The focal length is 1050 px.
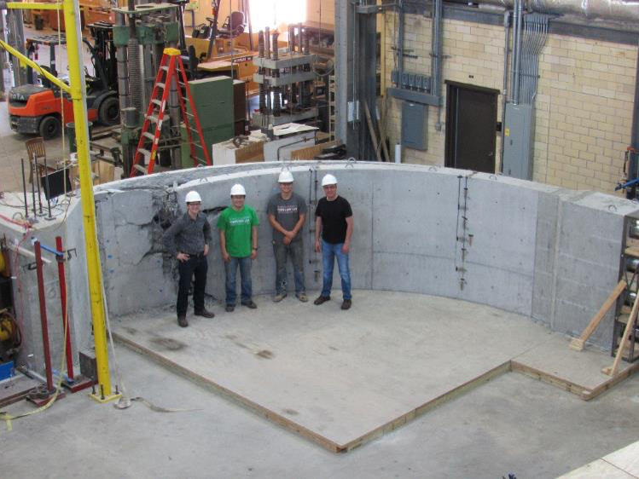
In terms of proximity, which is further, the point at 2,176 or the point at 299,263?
the point at 2,176

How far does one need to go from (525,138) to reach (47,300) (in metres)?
8.49

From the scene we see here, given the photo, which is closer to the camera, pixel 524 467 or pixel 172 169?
pixel 524 467

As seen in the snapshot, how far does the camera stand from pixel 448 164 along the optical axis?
18.2 metres

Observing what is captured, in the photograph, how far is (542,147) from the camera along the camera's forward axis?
16.6 m

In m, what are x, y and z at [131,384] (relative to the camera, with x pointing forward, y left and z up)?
(11.51, 2.06, -1.60)

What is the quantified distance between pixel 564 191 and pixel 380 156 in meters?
6.78

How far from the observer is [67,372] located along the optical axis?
1132 centimetres

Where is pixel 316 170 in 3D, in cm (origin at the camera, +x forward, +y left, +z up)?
(1351, 4, 89)

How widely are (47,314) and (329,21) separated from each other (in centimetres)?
1641

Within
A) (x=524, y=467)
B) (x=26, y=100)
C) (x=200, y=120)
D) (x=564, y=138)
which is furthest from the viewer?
(x=26, y=100)

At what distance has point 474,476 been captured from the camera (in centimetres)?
970

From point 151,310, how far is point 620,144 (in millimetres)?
7280

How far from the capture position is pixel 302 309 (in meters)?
13.4

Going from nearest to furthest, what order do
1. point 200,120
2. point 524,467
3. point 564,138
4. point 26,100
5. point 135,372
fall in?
point 524,467 < point 135,372 < point 564,138 < point 200,120 < point 26,100

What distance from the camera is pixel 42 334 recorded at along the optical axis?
11155 millimetres

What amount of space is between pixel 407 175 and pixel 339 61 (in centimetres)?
534

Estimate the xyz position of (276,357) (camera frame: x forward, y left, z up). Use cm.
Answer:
(1204, 49, -135)

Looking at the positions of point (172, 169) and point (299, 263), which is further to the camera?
point (172, 169)

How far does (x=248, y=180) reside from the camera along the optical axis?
13.3 meters

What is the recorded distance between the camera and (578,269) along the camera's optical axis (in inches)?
481

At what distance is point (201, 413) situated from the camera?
428 inches

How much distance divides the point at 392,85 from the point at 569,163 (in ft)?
12.4
